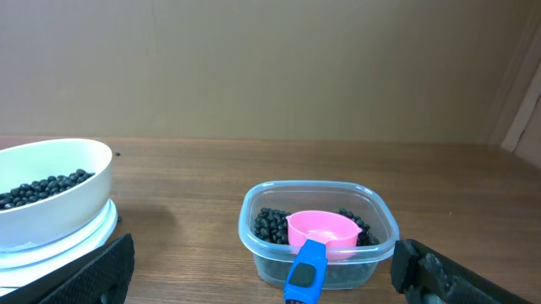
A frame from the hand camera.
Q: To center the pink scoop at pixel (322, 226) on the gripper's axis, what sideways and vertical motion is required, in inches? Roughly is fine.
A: 2 in to the right; 5 in down.
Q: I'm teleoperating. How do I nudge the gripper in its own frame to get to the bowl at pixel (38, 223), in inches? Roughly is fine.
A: 9 in to the left; 4 in down; 5 in forward.
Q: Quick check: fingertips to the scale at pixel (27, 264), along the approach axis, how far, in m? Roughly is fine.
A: 0.13 m.
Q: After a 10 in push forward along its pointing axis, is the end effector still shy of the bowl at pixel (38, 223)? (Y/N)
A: N.
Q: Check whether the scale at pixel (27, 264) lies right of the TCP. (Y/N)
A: N.
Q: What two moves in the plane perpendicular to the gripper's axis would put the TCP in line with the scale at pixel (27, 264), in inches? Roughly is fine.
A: 10 in to the left; 6 in down.
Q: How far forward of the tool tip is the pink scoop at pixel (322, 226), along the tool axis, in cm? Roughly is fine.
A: 16 cm.
